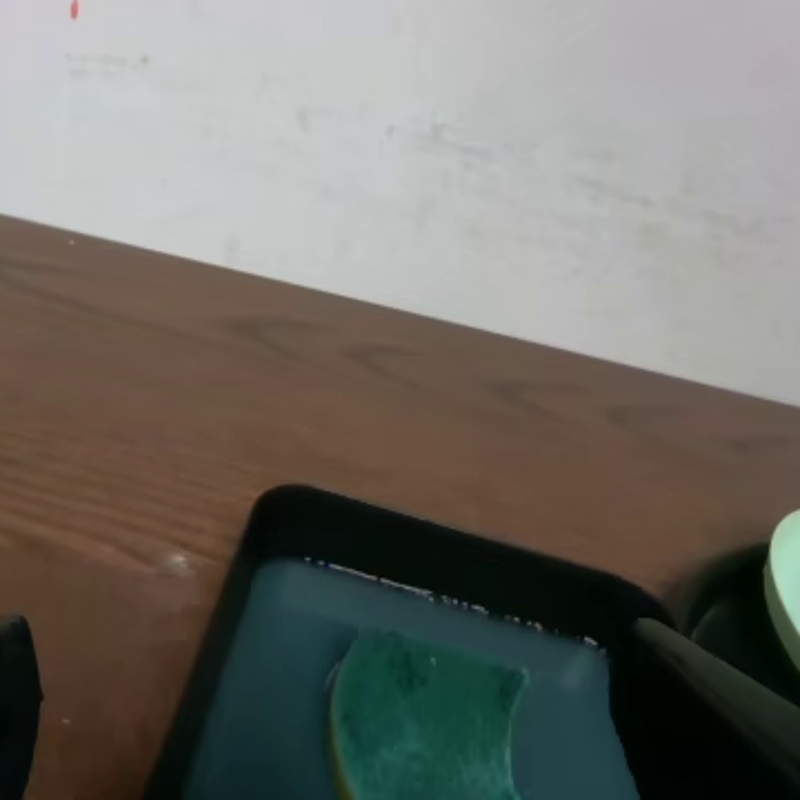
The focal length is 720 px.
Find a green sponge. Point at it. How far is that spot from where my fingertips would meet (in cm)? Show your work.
Where the fingertips would meet: pixel (325, 658), depth ≈ 9.5 cm
Green sponge: pixel (423, 698), depth ≈ 26.1 cm
Ahead = object depth − fingertip depth = 26.1 − 9.5 = 16.6 cm
Right of the fingertips ≈ 3.4 cm
Down from the fingertips ≈ 7.4 cm
Distance = √(ahead² + right² + down²) = √(16.6² + 3.4² + 7.4²) = 18.5 cm
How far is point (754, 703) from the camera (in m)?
0.070
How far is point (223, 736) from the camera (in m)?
0.252
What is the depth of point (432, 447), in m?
0.448
